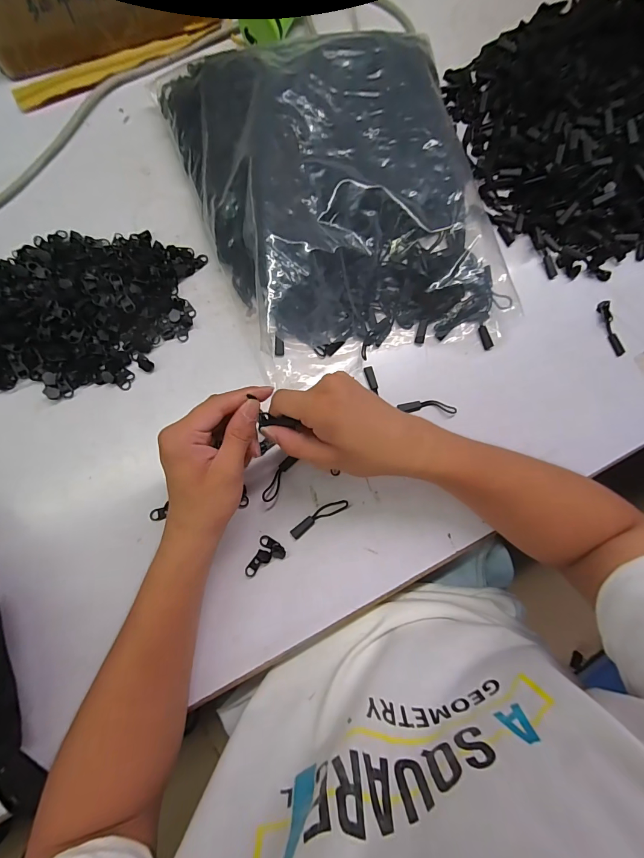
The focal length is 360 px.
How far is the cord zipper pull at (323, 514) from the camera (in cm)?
33.7
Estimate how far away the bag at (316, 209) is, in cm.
34.6
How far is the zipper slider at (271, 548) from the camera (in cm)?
32.9
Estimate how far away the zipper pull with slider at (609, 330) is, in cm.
38.8
